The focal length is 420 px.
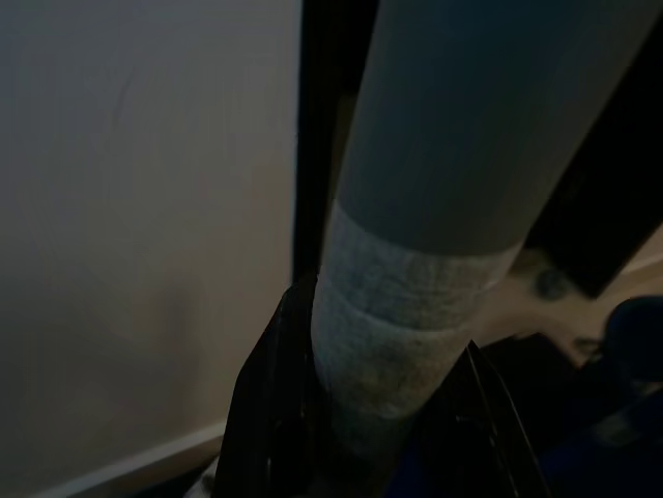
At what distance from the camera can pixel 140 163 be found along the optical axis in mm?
333

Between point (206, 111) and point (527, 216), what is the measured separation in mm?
316

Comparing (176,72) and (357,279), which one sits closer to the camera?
(357,279)

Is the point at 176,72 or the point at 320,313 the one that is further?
the point at 176,72

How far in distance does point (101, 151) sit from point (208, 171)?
82mm

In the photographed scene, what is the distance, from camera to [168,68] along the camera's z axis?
0.981ft

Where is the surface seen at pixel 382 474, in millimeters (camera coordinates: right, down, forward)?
(8, 42, 77)

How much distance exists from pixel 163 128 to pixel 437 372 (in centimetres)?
31.7

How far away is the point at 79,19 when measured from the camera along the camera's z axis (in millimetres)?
259

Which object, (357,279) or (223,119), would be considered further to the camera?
(223,119)

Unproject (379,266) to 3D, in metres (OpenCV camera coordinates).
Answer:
(0.006, 0.003, 0.055)

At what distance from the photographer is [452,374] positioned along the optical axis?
0.070 m

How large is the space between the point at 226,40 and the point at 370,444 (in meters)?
0.305

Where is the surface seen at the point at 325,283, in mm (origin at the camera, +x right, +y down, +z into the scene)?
(-2, 6, 61)

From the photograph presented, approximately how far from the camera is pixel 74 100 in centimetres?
28.4

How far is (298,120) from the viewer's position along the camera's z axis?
37.2cm

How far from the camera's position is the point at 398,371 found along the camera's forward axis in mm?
61

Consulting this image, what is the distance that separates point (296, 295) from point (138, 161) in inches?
11.80

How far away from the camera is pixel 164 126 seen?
12.67 inches

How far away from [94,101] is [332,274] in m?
0.303

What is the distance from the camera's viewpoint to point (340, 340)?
61mm
